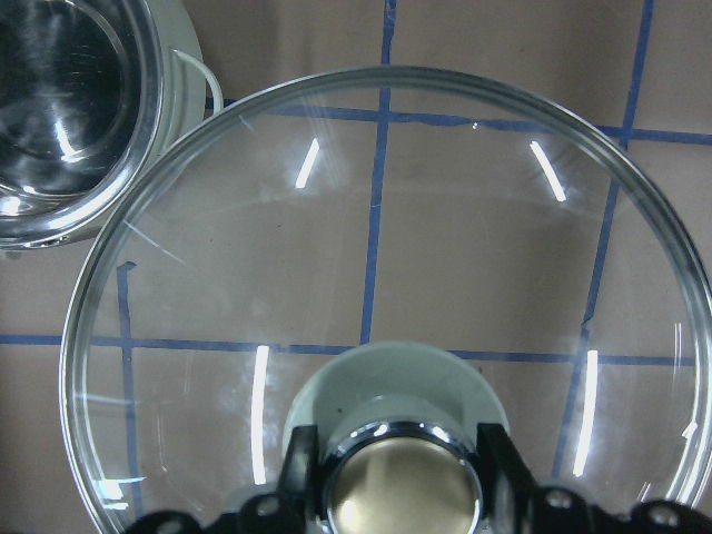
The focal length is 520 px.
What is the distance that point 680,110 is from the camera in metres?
0.492

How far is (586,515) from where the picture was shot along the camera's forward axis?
10.5 centimetres

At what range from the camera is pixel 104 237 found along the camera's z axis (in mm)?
193

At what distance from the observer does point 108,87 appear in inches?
16.71

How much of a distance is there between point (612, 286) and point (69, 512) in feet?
2.079

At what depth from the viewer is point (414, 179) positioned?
0.492 meters

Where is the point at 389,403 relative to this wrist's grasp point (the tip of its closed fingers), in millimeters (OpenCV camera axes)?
(-3, -20, -16)

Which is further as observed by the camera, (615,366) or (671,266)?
(615,366)

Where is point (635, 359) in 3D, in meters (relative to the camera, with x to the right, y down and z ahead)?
(0.284, 0.095, 0.530)

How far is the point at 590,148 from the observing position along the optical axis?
0.609ft

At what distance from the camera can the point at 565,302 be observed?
21.16 inches

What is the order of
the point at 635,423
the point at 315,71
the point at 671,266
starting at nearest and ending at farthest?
1. the point at 671,266
2. the point at 315,71
3. the point at 635,423

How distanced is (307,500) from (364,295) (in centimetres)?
39.9

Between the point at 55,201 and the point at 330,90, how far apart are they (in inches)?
13.29

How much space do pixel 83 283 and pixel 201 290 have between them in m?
0.262

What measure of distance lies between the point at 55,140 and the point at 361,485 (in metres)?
0.424

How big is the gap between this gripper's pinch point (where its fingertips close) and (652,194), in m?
0.126

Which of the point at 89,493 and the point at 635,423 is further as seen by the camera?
the point at 635,423

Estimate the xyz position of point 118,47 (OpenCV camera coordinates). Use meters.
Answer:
(-0.194, -0.178, 0.417)

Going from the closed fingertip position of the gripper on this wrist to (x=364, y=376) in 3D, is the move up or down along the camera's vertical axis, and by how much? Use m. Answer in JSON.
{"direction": "up", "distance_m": 0.025}

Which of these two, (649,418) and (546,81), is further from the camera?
(649,418)

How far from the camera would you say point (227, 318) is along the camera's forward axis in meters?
0.470

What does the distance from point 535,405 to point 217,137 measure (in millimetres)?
483

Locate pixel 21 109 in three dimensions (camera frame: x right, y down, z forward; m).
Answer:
(-0.279, -0.130, 0.426)

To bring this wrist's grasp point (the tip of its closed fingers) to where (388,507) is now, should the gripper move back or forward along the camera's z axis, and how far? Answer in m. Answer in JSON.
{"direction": "back", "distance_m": 0.029}

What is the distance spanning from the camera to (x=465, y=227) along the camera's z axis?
0.511 metres

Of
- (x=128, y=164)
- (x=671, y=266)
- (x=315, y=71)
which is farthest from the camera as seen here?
(x=315, y=71)
